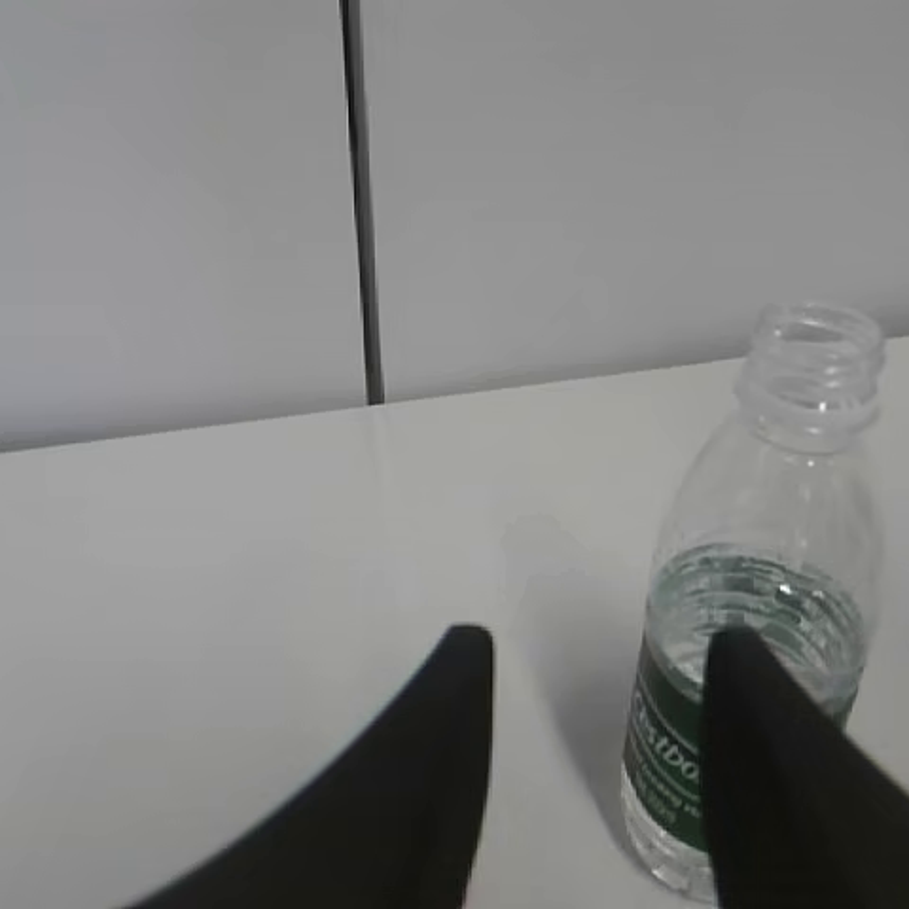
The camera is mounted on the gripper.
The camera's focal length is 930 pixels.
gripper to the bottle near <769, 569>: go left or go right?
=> right
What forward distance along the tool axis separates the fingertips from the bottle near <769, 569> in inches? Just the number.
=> 3.8
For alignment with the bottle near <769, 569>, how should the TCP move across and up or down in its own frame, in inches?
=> right by 1.6 and down by 1.6
